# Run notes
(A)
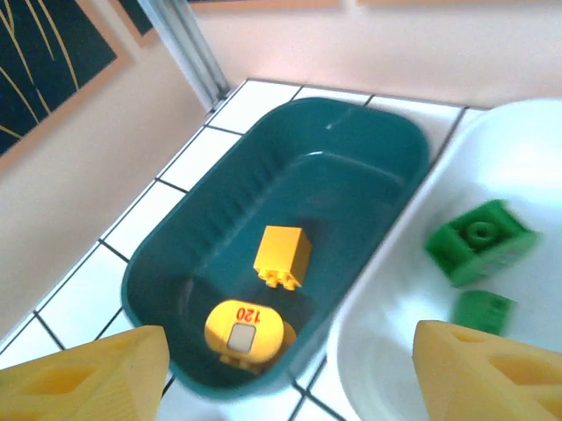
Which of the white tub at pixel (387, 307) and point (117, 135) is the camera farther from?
Point (117, 135).
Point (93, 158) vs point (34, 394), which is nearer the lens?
Point (34, 394).
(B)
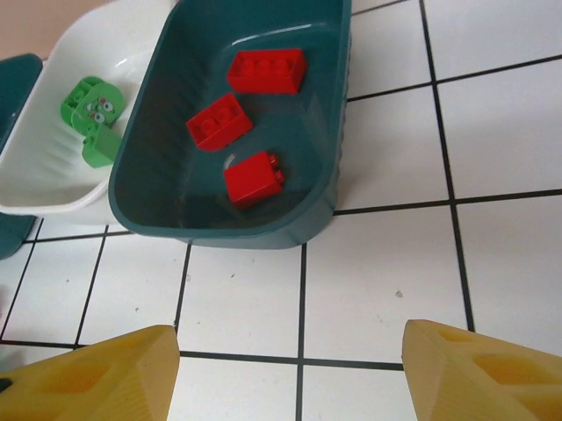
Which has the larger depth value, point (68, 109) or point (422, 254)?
Point (68, 109).
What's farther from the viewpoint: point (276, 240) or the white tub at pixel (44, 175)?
The white tub at pixel (44, 175).
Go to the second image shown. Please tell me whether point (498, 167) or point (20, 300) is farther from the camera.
Point (20, 300).
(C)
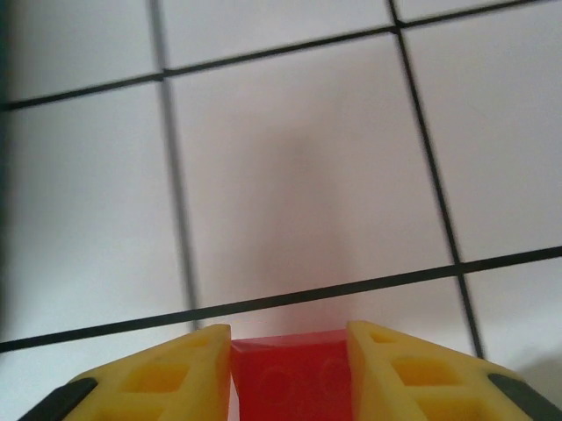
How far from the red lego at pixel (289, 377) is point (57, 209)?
0.118 meters.
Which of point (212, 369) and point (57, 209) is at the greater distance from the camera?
Point (57, 209).
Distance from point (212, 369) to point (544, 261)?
0.123 meters.
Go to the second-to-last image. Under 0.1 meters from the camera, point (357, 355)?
No.
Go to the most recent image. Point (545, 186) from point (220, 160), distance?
0.124 meters.
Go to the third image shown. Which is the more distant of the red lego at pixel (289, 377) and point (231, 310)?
Point (231, 310).
